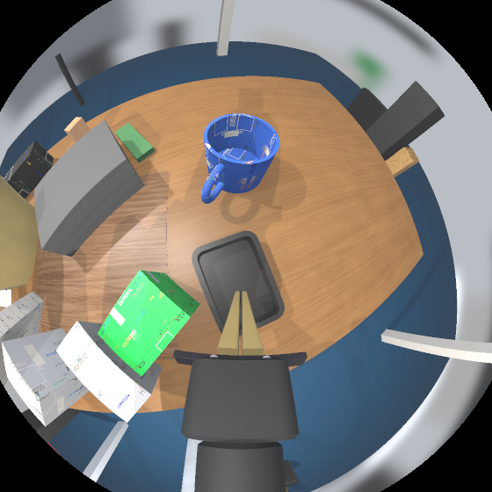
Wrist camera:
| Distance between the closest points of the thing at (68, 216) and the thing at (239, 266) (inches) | 5 |
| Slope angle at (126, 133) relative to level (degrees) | 0 |
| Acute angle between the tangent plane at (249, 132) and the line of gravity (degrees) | 2 |
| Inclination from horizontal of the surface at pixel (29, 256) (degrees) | 81 |
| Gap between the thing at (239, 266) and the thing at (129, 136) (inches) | 7 |
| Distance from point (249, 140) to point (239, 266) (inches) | 7 |
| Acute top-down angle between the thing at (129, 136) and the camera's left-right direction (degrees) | 45 |
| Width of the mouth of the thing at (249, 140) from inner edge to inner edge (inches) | 3 |
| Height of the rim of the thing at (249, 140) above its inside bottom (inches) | 3 |
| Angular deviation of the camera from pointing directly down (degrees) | 14 |
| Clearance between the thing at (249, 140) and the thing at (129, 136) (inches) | 4 |
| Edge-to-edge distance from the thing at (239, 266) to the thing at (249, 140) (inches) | 2 |
